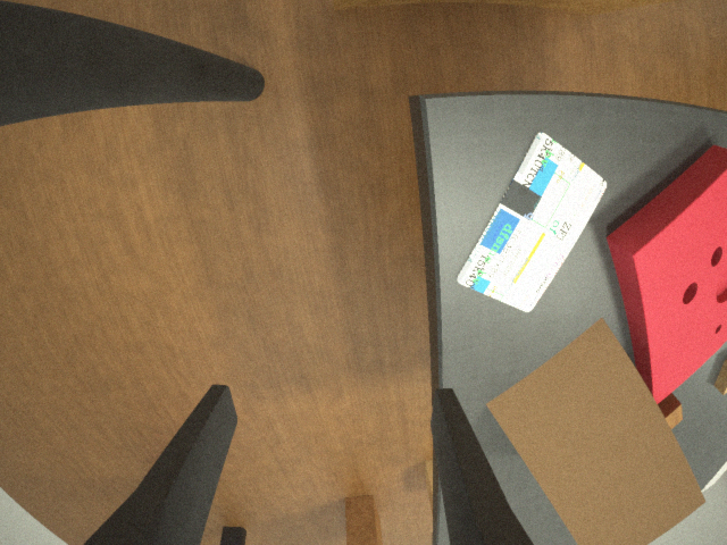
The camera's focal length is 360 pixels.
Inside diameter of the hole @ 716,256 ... 0.015 metres
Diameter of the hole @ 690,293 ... 0.017 metres
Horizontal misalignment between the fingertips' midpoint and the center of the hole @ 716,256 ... 0.248 metres
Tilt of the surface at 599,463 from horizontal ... 44°
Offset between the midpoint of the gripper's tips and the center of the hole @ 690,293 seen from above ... 0.227 metres
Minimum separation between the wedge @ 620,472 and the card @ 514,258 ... 0.048 metres
